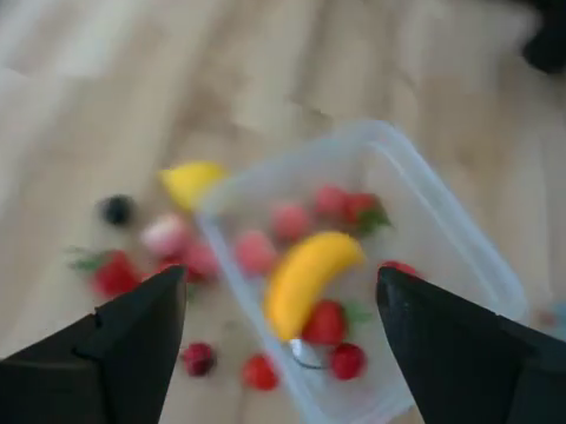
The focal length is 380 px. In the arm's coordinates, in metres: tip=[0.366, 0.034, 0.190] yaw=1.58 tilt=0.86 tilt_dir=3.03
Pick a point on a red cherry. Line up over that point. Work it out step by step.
Red cherry: at (348, 357)
Spot straight below the gripper: (228, 367)
Gap right in the picture ≈ 0.079 m
Gap up in the picture ≈ 0.004 m
Picture right, in the arm's axes = (cos(yaw), sin(yaw)) = (cos(1.58), sin(1.58)) = (-0.009, 1.000)
Picture up, in the arm's axes = (-sin(yaw), cos(yaw)) = (-1.000, -0.009)
Move = gap right × picture right + gap up × picture up = 0.079 × (-0.009, 1.000) + 0.004 × (-1.000, -0.009) = (-0.005, 0.079) m
New position = tip + move = (0.366, 0.034) + (-0.005, 0.079) = (0.361, 0.113) m
Distance to move = √((-0.005)² + 0.079²) = 0.079 m
Lined up already (within 0.02 m)? 0.079 ≥ 0.02, so no
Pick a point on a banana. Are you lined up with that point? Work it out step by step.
Banana: at (328, 252)
Spot straight below the gripper: (228, 367)
Gap right in the picture ≈ 0.068 m
Gap up in the picture ≈ 0.074 m
Picture right, in the arm's axes = (cos(yaw), sin(yaw)) = (cos(1.58), sin(1.58)) = (-0.009, 1.000)
Picture up, in the arm's axes = (-sin(yaw), cos(yaw)) = (-1.000, -0.009)
Move = gap right × picture right + gap up × picture up = 0.068 × (-0.009, 1.000) + 0.074 × (-1.000, -0.009) = (-0.075, 0.067) m
New position = tip + move = (0.366, 0.034) + (-0.075, 0.067) = (0.291, 0.101) m
Distance to move = √((-0.075)² + 0.067²) = 0.101 m
Lined up (within 0.02 m)? 0.101 ≥ 0.02, so no
